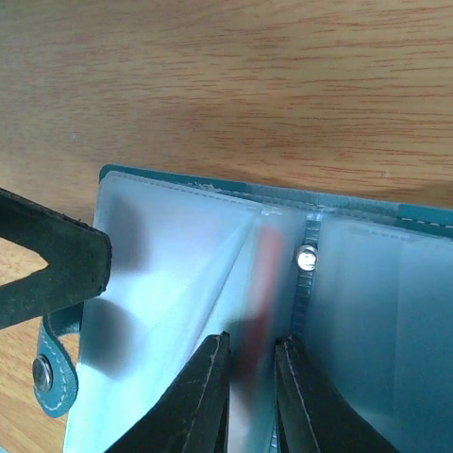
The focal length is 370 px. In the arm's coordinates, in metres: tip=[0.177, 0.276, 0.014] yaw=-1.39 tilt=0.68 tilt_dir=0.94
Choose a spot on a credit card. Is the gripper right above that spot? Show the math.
Credit card: pixel (260, 302)
Going straight down, the gripper lands at: (252, 355)
Offset right in the picture: about 0.005 m
Offset up in the picture: about 0.015 m
Picture right, in the arm's axes = (cos(yaw), sin(yaw)) = (cos(-1.39), sin(-1.39)) = (0.180, -0.984)
Picture up, in the arm's axes = (-sin(yaw), cos(yaw)) = (0.984, 0.180)
Move = offset right * picture right + offset up * picture up = 0.005 * (0.180, -0.984) + 0.015 * (0.984, 0.180) = (0.016, -0.002) m
New position = tip + move = (0.177, 0.276) + (0.016, -0.002) = (0.193, 0.274) m
Distance to move = sqrt(0.016^2 + (-0.002)^2) = 0.016 m
Lined up (within 0.02 m)? 0.016 < 0.02, so yes
